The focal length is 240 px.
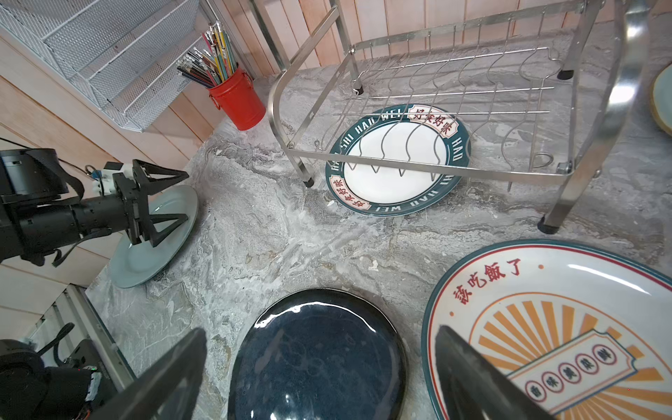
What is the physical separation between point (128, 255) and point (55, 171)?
257 mm

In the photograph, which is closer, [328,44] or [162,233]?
[162,233]

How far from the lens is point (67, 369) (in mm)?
317

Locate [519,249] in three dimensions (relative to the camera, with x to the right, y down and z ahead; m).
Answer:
(0.188, 0.038, 0.220)

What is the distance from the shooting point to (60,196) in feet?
1.074

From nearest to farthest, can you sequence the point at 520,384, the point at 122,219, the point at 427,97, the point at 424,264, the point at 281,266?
1. the point at 520,384
2. the point at 424,264
3. the point at 281,266
4. the point at 122,219
5. the point at 427,97

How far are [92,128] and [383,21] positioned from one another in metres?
0.687

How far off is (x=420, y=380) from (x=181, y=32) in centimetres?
76.5

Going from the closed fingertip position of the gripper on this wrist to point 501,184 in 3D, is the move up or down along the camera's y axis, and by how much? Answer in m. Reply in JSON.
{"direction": "up", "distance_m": 0.075}

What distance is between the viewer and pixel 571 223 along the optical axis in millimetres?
233

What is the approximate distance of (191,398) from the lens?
2.88 inches

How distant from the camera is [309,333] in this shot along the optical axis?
264 millimetres

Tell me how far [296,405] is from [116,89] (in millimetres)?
615

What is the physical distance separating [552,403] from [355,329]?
153 millimetres

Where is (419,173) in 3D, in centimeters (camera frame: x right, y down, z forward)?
(13.8, -4.3, 32.6)

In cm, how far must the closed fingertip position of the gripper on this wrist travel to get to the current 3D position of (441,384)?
5.2

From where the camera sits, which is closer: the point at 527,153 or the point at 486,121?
the point at 527,153

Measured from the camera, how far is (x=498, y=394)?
6.2 cm

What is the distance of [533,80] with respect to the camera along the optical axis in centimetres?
33.7

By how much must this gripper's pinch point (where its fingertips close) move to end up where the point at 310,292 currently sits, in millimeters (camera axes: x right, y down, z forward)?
(-9, 47, 190)

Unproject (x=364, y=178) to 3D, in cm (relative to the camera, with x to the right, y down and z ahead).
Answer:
(6.8, -3.9, 35.9)

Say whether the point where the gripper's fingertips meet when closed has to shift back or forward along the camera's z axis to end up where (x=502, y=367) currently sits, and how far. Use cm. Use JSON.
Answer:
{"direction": "forward", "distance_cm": 10.1}

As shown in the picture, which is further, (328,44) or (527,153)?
(328,44)

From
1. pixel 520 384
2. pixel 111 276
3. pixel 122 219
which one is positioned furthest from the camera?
pixel 111 276

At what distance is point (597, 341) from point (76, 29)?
77.5 cm

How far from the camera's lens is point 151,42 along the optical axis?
0.501m

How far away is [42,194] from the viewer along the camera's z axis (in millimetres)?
302
